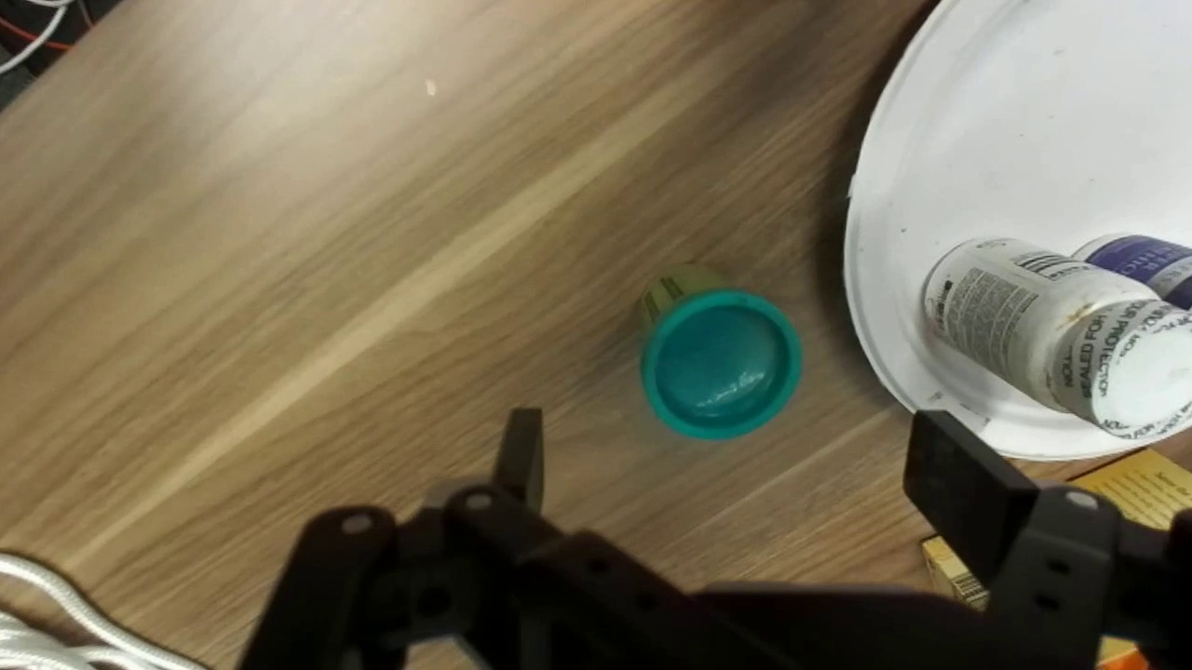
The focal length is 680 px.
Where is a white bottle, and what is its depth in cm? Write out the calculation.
Pixel: (1024, 305)
Edge pixels: (1037, 400), (1093, 266)
Size in the image = sqrt((1093 - 1037)**2 + (400 - 266)**2) = 145 px
Physical size ~ 4.5 cm
Depth = focal length * physical size / size in the image = 680 * 4.5 / 145 = 21.1 cm
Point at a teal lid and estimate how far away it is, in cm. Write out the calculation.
Pixel: (722, 356)
Edge pixels: (661, 417), (780, 311)
Size in the image = sqrt((780 - 661)**2 + (417 - 311)**2) = 159 px
Physical size ~ 5.0 cm
Depth = focal length * physical size / size in the image = 680 * 5.0 / 159 = 21.4 cm
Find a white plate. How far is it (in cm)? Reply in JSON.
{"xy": [1028, 138], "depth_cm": 25.0}
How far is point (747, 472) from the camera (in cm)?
29.9
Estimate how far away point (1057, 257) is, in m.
0.231
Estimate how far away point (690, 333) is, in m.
0.217
